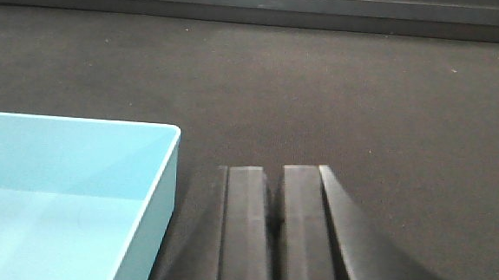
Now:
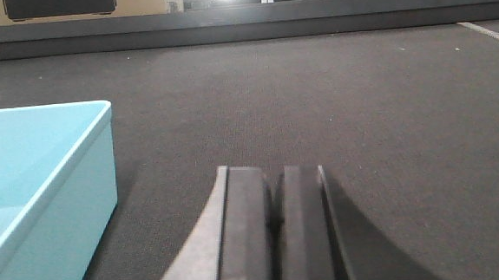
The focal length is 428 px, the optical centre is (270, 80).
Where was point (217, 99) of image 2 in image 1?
[266, 101]
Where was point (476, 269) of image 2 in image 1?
out of view
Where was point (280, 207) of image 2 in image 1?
on the gripper
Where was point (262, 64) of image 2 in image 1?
[312, 64]
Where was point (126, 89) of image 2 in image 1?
[184, 71]
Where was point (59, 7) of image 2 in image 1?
out of view
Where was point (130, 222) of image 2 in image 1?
[184, 233]
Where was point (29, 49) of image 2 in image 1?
[97, 3]
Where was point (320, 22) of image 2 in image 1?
[376, 21]
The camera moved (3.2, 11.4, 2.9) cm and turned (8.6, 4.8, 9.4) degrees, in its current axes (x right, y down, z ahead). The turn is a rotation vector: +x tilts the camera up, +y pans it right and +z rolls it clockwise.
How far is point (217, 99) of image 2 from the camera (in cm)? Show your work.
Same point in image 1: (266, 101)
Lens distortion: small
Corrected for the turn = (266, 101) rotated by (-8.6, -4.8, -9.4) degrees = (239, 170)
Disparity in y = 170 - 99 = 71 px
Pixels from centre = 170 - 80 = 90 px
Depth = (focal length * move down - pixels from centre * move ahead) / disparity = (428 * 11.4 - 90 * 2.9) / 71 = (4879.2 - 261) / 71 = 4618.2 / 71 = 65.0 cm
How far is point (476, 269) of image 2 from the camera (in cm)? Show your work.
Same point in image 1: out of view, so can't triangulate
Depth ≈ 30.1 cm
